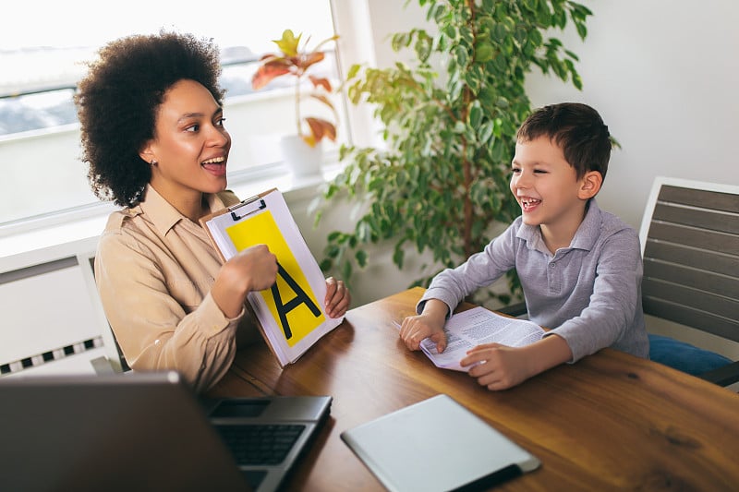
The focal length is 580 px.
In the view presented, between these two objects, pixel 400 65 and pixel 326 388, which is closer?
pixel 326 388

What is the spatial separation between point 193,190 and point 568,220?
0.84 m

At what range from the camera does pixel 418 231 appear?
217 cm

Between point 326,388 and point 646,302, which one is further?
point 646,302

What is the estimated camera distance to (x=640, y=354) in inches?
50.3

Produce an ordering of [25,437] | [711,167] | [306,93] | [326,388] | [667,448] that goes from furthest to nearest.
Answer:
[306,93] > [711,167] > [326,388] > [667,448] > [25,437]

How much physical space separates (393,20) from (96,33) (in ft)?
3.68

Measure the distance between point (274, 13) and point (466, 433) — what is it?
6.82 feet

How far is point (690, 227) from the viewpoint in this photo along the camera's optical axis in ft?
4.81

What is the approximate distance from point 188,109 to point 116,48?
8.4 inches

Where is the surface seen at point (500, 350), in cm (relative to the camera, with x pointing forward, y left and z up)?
(93, -21, -17)

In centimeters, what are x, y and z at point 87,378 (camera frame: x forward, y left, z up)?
(48, 23, -11)

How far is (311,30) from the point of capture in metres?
2.47

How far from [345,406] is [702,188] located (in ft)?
3.55

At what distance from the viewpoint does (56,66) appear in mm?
2062

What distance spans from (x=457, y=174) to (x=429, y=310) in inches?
43.5

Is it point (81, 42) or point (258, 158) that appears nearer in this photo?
point (81, 42)

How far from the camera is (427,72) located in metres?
2.09

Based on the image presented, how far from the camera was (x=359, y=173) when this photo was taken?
6.76 feet

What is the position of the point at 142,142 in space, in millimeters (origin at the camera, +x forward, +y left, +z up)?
(1239, 483, 220)

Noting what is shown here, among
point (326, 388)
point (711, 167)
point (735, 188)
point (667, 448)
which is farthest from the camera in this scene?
point (711, 167)

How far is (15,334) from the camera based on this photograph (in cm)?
172

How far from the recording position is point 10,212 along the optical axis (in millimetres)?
2055
